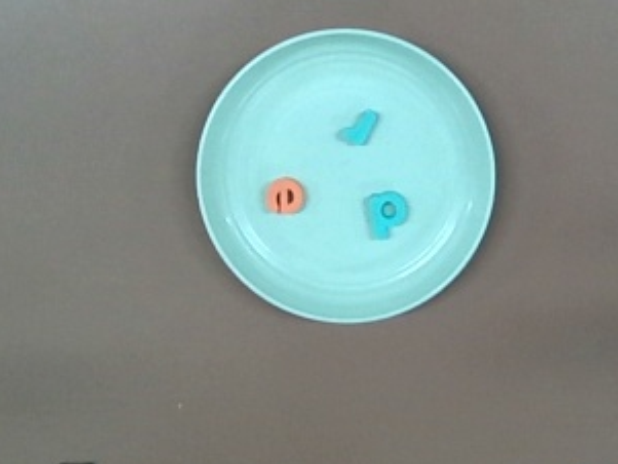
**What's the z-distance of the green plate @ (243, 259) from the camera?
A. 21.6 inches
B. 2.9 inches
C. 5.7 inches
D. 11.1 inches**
A

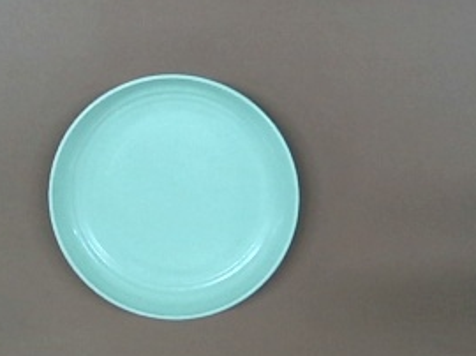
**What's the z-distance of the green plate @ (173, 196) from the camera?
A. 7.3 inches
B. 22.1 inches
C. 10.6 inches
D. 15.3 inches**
B

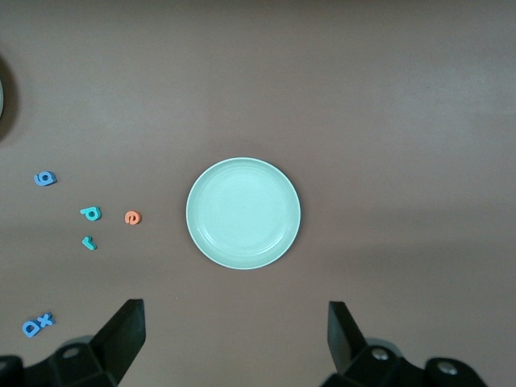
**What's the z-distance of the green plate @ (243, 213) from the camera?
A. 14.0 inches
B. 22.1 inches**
B

